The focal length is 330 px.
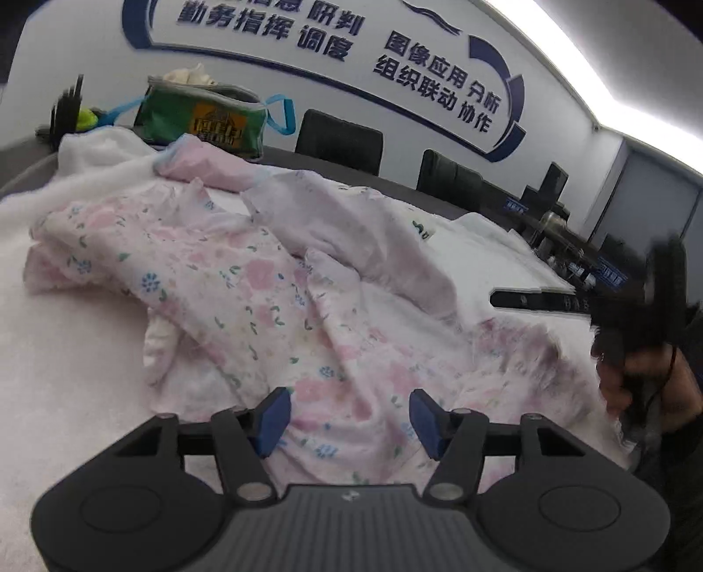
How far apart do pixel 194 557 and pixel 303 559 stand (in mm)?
19

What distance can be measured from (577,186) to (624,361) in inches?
180.37

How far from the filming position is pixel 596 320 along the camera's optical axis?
0.699ft

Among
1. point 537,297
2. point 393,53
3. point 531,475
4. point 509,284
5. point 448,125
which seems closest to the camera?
point 531,475

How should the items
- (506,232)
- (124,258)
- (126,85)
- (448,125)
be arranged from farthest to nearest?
(448,125) → (126,85) → (506,232) → (124,258)

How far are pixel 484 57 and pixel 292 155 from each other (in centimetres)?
276.0

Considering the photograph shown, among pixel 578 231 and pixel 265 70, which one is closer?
pixel 265 70

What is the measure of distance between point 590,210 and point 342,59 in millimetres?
3556

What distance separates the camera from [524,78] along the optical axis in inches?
93.11

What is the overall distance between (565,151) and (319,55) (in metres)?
3.191

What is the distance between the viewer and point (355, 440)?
0.498ft

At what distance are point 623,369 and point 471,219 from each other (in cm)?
66.6

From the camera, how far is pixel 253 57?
175.3 cm

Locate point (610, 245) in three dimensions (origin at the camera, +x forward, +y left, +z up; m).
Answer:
(2.013, -2.136, 0.602)

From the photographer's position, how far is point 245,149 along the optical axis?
2.014ft

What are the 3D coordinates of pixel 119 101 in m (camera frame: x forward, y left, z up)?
(1.532, 1.704, 1.593)

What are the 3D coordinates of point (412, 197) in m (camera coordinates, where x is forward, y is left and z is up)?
(0.967, -0.192, 0.380)

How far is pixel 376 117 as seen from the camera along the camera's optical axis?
237.5 cm

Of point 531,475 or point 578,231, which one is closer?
point 531,475

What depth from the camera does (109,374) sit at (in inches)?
5.14

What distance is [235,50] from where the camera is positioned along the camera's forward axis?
1668 mm

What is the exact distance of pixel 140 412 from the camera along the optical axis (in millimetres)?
125

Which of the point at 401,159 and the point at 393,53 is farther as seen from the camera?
the point at 401,159
